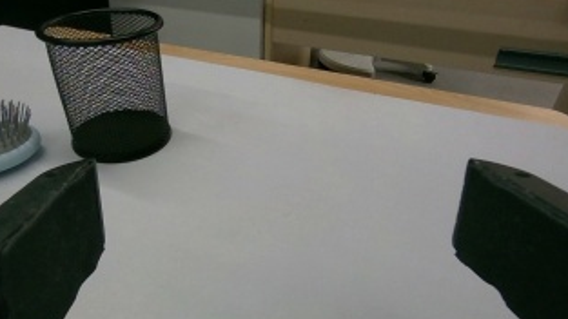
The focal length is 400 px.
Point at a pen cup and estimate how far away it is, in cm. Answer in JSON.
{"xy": [106, 84], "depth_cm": 27.3}
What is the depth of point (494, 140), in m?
0.34
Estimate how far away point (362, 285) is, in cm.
20.6
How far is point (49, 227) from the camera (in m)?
0.07
